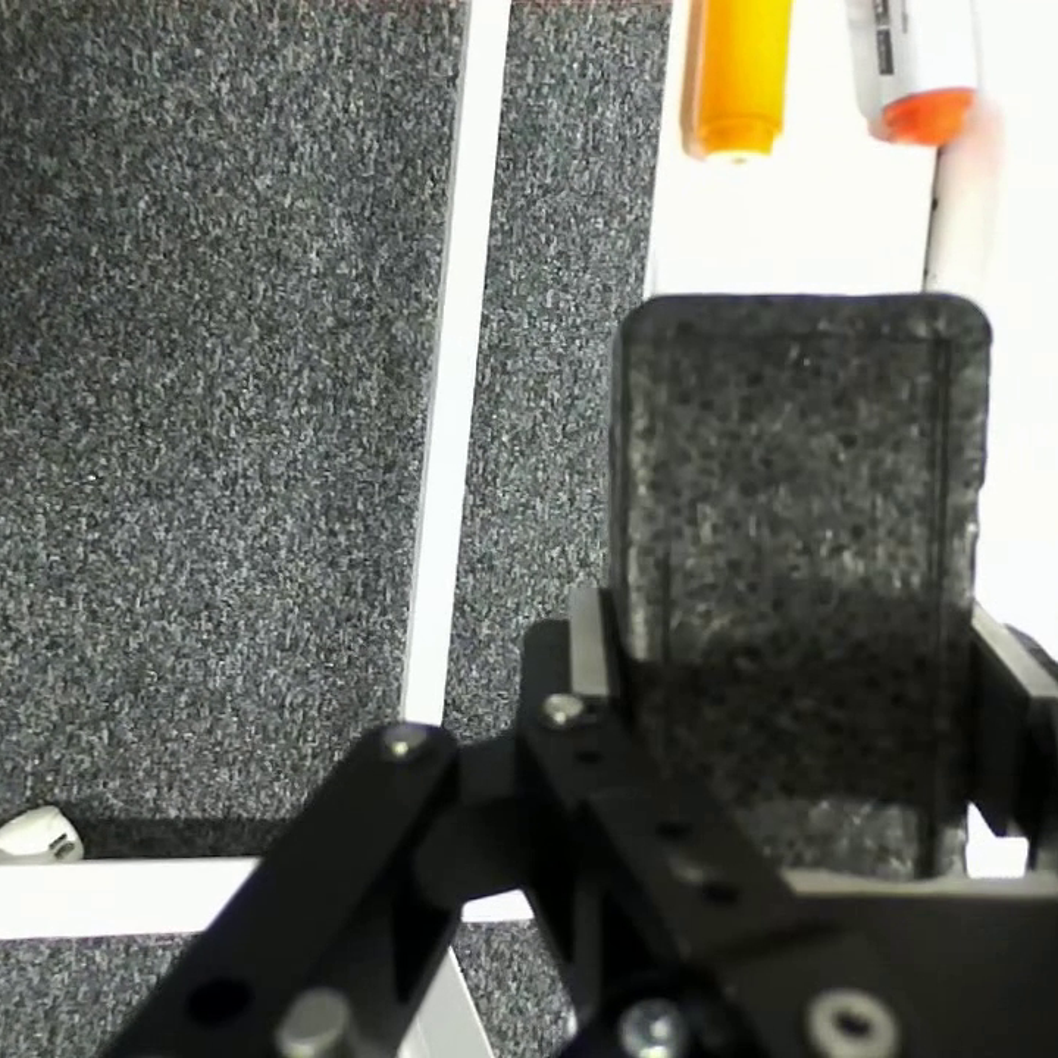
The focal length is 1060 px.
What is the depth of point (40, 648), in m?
0.834
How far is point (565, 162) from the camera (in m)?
0.919
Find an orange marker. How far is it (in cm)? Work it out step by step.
Position in the image: (738, 90)
Edges: (692, 77), (783, 81)
Size in pixels = √((783 − 692)² + (81 − 77)²) = 91 px
True size ≈ 1.7 cm
Distance = focal length × true size / size in pixels = 1060 × 1.7 / 91 = 19.8 cm
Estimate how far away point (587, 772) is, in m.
0.113
